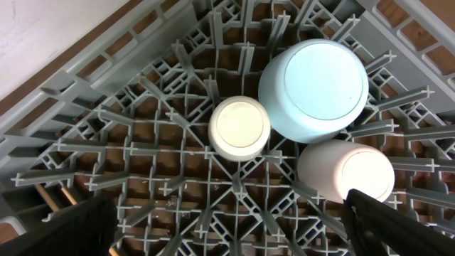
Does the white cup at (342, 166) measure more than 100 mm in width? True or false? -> false
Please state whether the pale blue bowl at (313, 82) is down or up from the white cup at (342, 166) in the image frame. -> up
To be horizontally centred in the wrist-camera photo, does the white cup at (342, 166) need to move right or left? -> left
